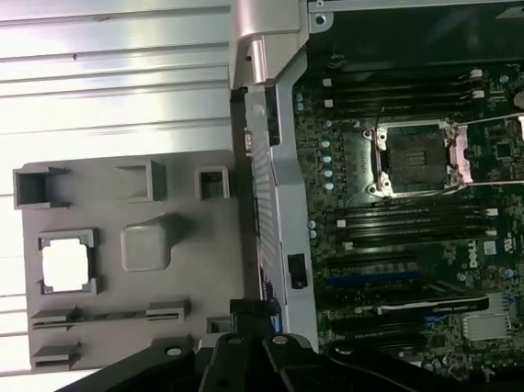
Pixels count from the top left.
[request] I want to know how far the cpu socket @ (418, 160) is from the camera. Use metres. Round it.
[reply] 0.36 m
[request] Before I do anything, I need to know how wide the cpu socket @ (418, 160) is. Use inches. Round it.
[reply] 4 in
